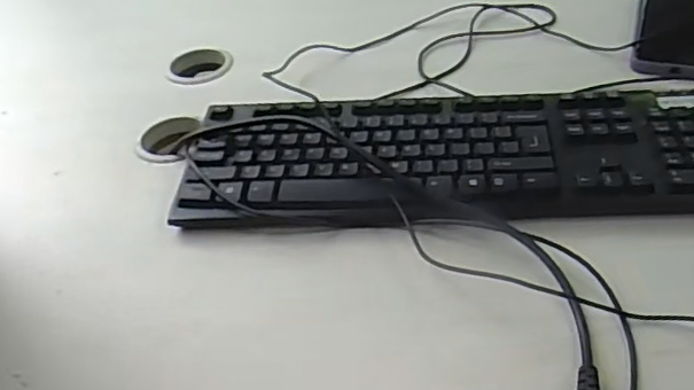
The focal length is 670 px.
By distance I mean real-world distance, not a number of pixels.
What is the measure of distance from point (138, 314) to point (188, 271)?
46mm

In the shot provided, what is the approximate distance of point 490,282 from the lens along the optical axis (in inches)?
17.72

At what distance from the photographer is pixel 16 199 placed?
0.578m

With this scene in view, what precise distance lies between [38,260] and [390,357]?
0.279 metres

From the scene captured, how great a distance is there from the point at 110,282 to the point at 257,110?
190mm

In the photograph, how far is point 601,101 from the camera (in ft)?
1.771

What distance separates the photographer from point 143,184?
0.574 meters

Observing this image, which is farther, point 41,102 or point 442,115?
point 41,102

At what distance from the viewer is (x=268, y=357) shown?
1.416 ft

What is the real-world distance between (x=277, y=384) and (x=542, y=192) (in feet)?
0.748

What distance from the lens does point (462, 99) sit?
1.859 ft

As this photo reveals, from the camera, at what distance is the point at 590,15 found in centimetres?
68.0

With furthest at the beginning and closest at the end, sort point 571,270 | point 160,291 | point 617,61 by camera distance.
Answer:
1. point 617,61
2. point 160,291
3. point 571,270

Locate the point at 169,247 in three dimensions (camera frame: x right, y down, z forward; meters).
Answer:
(-0.132, 0.039, 0.517)

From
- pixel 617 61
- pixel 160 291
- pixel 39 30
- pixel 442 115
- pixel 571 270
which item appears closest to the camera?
pixel 571 270

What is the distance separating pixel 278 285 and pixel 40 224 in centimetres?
21.1

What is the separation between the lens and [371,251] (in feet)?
1.593

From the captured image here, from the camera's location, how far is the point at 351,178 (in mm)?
513

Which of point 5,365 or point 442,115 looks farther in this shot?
point 442,115

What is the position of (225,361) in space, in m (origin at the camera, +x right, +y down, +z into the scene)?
(-0.076, 0.106, 0.432)

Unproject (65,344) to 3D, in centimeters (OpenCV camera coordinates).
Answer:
(-18.2, 9.8, 45.6)

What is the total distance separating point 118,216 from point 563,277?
344 millimetres

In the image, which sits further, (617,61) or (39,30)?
(39,30)
